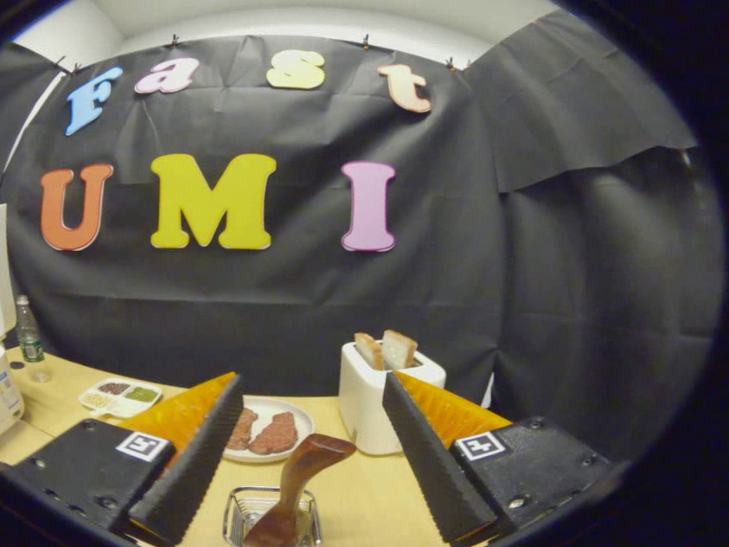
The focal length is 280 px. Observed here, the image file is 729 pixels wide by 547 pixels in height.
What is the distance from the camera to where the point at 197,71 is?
0.582 meters

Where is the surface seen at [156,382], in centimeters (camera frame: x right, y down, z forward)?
(-60.7, 38.8, 61.2)

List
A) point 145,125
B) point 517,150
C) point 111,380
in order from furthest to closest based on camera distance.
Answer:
1. point 517,150
2. point 145,125
3. point 111,380

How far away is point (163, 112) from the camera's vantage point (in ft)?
1.834

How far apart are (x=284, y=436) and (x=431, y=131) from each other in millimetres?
1028

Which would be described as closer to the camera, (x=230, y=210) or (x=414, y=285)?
(x=230, y=210)

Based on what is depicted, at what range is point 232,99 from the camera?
0.649m

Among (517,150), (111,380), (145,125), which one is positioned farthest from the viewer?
(517,150)

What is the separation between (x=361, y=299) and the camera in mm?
794

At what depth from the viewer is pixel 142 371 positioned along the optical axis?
0.595 metres

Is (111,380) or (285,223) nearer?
(111,380)

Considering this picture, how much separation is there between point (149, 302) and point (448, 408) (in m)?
0.812

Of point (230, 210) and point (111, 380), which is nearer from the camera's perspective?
point (111, 380)

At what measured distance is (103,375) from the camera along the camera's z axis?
0.402 metres

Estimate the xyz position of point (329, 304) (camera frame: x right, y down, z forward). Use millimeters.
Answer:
(-98, 98, 773)

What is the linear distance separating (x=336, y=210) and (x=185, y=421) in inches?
29.13

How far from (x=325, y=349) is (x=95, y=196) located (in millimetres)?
880

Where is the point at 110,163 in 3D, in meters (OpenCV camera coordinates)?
(-0.727, -0.383, 0.500)

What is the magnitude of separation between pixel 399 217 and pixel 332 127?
375mm

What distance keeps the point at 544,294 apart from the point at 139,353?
1.216 meters

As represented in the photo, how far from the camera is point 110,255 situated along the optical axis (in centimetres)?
54.9

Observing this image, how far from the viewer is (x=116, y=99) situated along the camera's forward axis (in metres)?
0.452

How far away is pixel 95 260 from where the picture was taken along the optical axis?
0.526 m
